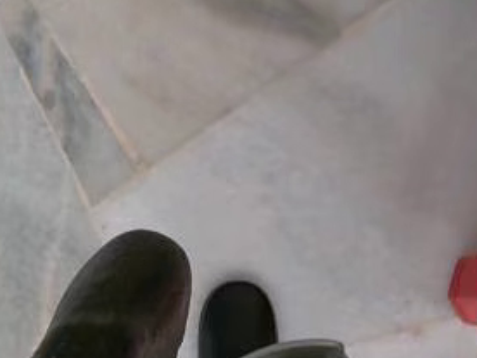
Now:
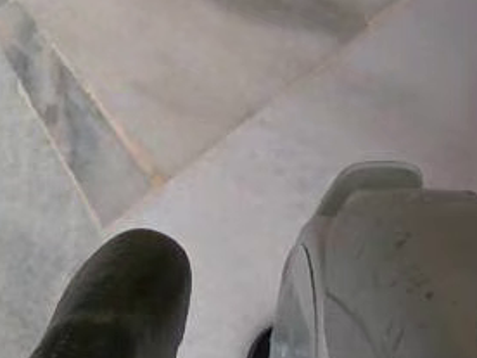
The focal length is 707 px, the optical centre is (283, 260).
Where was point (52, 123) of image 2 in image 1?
[49, 108]
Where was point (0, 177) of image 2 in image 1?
[2, 154]
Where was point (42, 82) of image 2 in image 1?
[42, 69]
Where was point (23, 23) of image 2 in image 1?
[26, 12]
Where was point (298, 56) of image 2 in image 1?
[275, 59]
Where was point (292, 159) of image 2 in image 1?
[264, 155]
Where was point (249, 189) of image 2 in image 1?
[223, 179]
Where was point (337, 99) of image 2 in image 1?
[308, 102]
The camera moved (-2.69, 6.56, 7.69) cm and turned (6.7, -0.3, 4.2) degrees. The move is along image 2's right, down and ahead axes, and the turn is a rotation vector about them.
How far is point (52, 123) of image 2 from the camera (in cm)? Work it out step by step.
In image 1: (49, 108)
Lens distortion: small
With the camera's turn undone = (49, 108) rotated by (-6.7, 0.3, -4.2) degrees = (50, 210)
Shift in y = 210 − 123 = 87 px
Pixels from centre = 210 − 260 = -50 px
Depth = (focal length × move down − pixels from centre × move ahead) ÷ shift = (707 × 6.56 − (-50) × 7.69) ÷ 87 = (4637.92 − (-384.5)) ÷ 87 = 5022.42 ÷ 87 = 57.7 cm
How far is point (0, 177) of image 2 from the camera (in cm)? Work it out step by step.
In image 1: (2, 154)
Lens distortion: small
With the camera's turn undone = (2, 154) rotated by (-6.7, 0.3, -4.2) degrees = (5, 258)
Shift in y = 258 − 177 = 81 px
Pixels from centre = 258 − 260 = -2 px
Depth = (focal length × move down − pixels from centre × move ahead) ÷ shift = (707 × 6.56 − (-2) × 7.69) ÷ 81 = (4637.92 − (-15.38)) ÷ 81 = 4653.3 ÷ 81 = 57.4 cm
